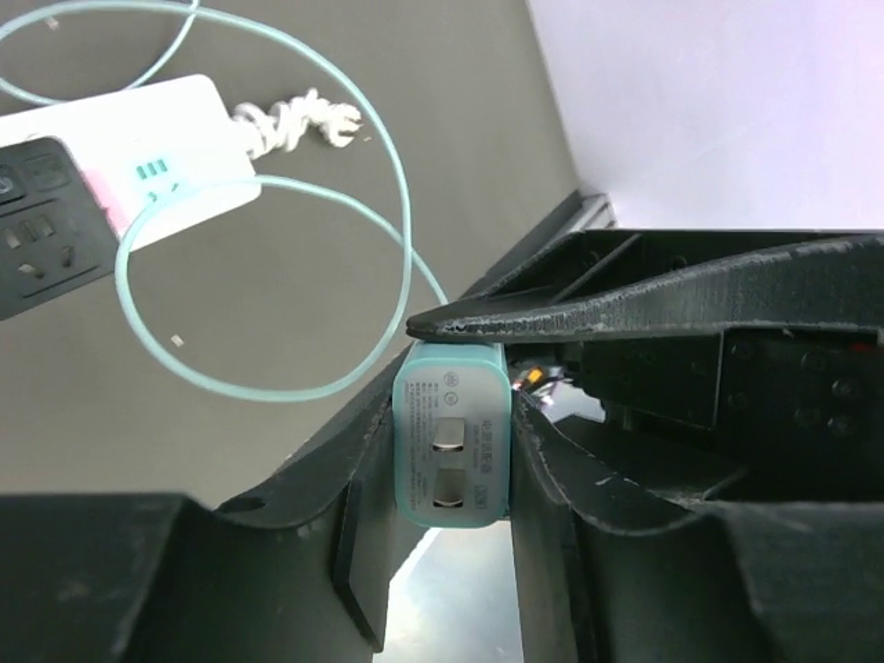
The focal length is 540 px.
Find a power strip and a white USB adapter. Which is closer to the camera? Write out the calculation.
Power strip: at (155, 138), depth: about 30.2 cm
White USB adapter: at (452, 397), depth: about 12.2 cm
Comparison: 12.2 < 30.2
Answer: white USB adapter
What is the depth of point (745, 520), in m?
0.03
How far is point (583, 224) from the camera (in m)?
0.74
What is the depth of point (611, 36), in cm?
66.0
